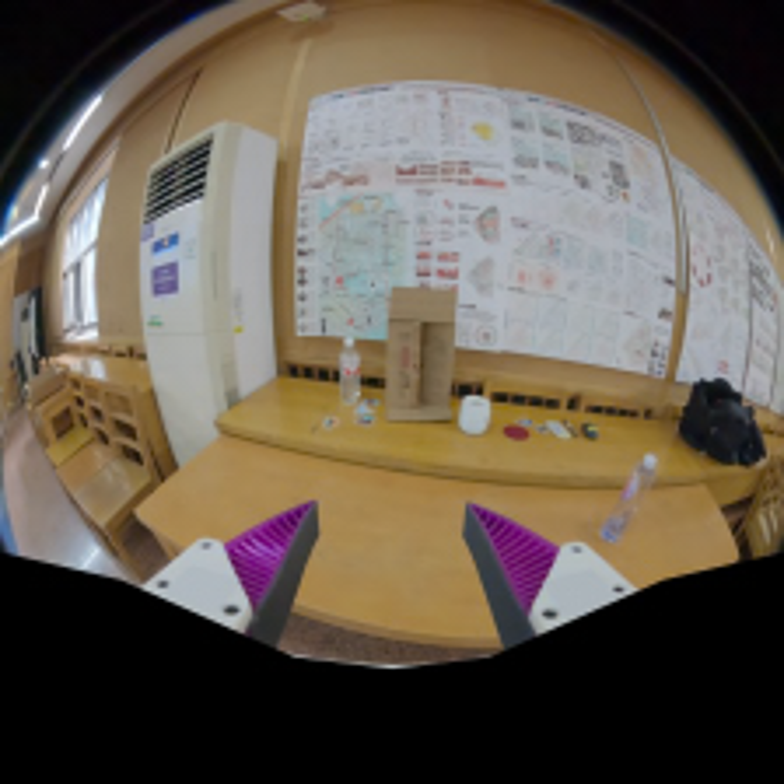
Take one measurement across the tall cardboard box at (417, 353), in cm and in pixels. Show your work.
Real size ~ 22.2 cm
Edge pixels: (386, 353), (453, 353)
Apparent size = 453 - 386 = 67 px
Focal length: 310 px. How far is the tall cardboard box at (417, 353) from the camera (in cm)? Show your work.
Distance = focal length * real size / apparent size = 310 * 22.2 / 67 = 102.7 cm
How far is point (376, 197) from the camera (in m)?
0.995
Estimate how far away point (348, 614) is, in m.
0.407
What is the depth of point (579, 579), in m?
0.071
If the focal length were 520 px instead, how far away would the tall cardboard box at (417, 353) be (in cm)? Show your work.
Distance = focal length * real size / apparent size = 520 * 22.2 / 67 = 172.3 cm
